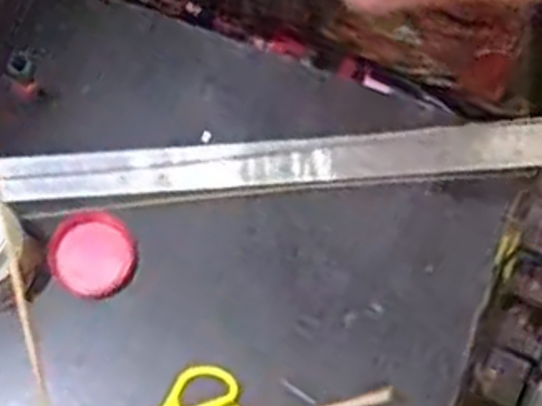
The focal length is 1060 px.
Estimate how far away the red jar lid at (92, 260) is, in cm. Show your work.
Endpoints: (46, 256), (137, 256)
Physical size ≈ 5.7 cm
Apparent size = 137 − 46 = 91 px
Depth = focal length × physical size ÷ apparent size = 1060 × 5.7 ÷ 91 = 66.4 cm
